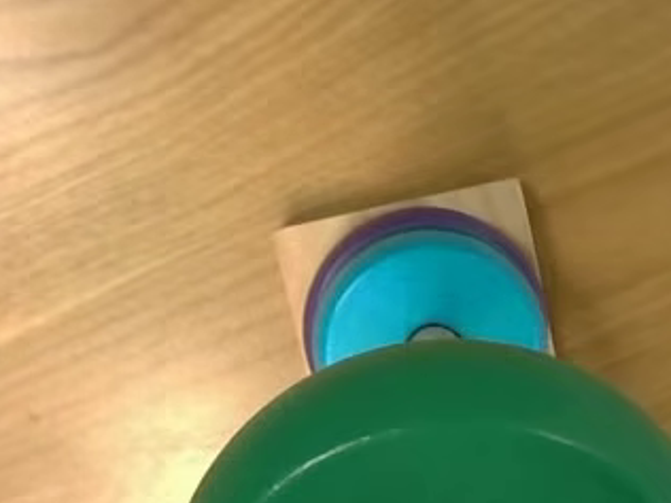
the point at 633,43 z-depth:
28.8 centimetres.
depth diff the point at 308,124 - the point at 372,474:
22.2 centimetres.
lens-to-point at 534,308 distance:
23.4 centimetres.
depth diff the point at 455,68 - the point at 376,497:
21.8 centimetres.
est. distance the point at 661,419 to the point at 376,497:
25.2 centimetres.
the point at 661,419 depth (from camera):
29.3 centimetres.
